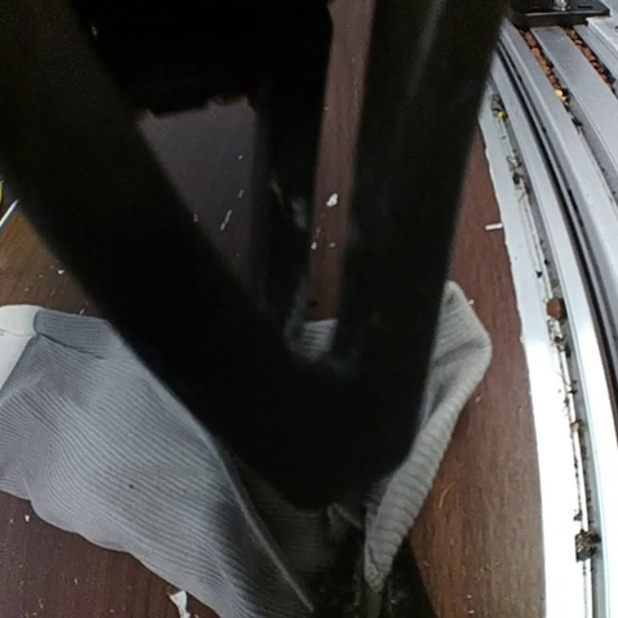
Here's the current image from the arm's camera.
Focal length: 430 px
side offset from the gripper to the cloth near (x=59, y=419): Left by 11.0 cm.
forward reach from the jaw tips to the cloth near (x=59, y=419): 3.2 cm.
